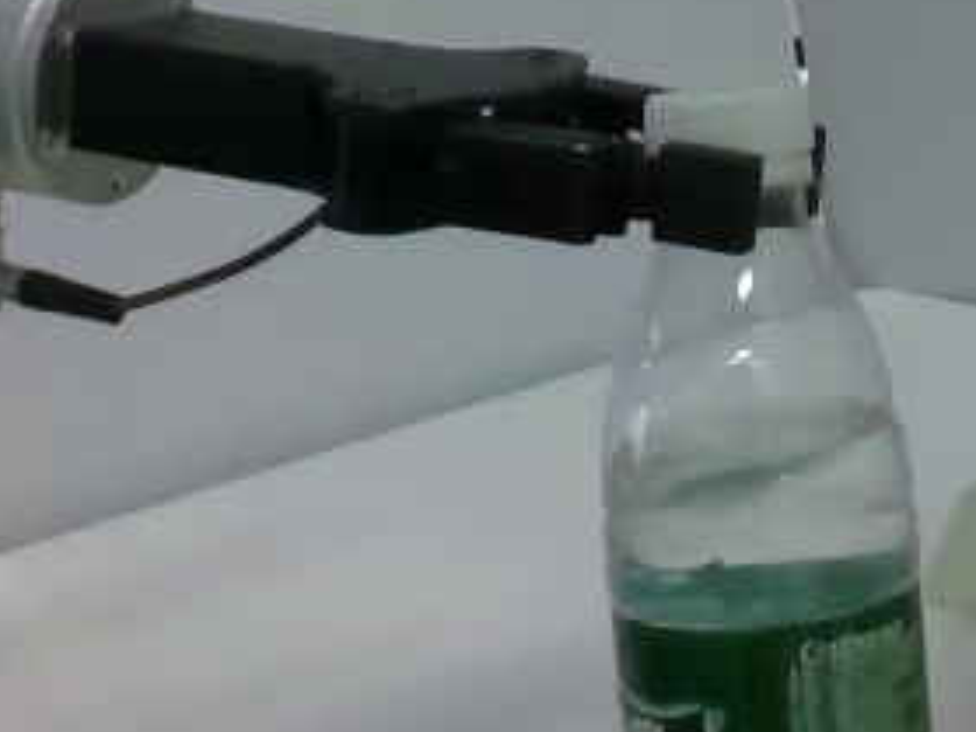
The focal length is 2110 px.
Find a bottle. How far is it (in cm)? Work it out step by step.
Location: (760, 464)
Endpoints: (607, 510), (911, 489)
Span in pixels = sqrt((911 - 607)^2 + (510 - 489)^2) = 305 px
Real span: about 5.2 cm
Depth = focal length * real span / span in pixels = 2110 * 5.2 / 305 = 36.0 cm
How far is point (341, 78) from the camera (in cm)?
41.1
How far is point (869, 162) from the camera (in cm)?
100.1
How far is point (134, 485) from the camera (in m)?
0.860
